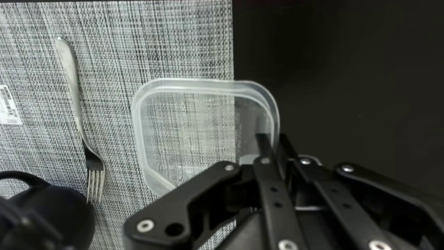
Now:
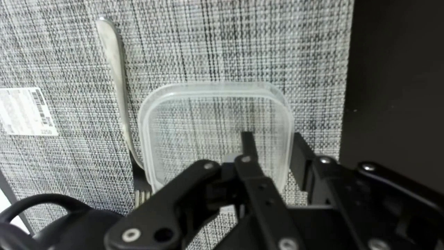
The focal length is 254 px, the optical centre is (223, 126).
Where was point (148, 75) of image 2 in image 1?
[96, 81]
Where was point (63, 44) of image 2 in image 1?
[28, 53]
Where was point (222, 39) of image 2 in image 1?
[149, 59]
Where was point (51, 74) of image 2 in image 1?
[17, 75]
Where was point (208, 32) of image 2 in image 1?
[138, 53]
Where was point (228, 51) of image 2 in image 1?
[153, 67]
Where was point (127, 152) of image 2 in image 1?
[80, 139]
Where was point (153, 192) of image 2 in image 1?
[101, 171]
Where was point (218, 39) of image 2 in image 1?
[146, 59]
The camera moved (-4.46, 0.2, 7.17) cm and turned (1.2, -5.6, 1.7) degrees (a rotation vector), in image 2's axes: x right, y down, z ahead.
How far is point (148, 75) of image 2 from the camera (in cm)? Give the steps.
Same point in image 1: (96, 81)
Lens distortion: small
Corrected for the turn = (96, 81) rotated by (-1.2, 5.6, -1.7) degrees = (125, 92)
Shift in x = 125 - 148 = -23 px
Pixels from centre = 125 - 223 = -98 px
Depth = (focal length * move right - pixels from centre * move ahead) / shift = (254 * (-4.46) - (-98) * 7.17) / (-23) = (-1132.84 - (-702.66)) / (-23) = -430.18 / (-23) = 18.7 cm
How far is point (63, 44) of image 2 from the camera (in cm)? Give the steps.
Same point in image 1: (28, 53)
Lens distortion: small
Corrected for the turn = (28, 53) rotated by (-1.2, 5.6, -1.7) degrees = (64, 68)
Shift in y = 68 - 44 = 24 px
Pixels from centre = 68 - 126 = -58 px
Depth = (focal length * move down - pixels from centre * move ahead) / shift = (254 * 0.2 - (-58) * 7.17) / 24 = (50.8 - (-415.86)) / 24 = 466.66 / 24 = 19.4 cm
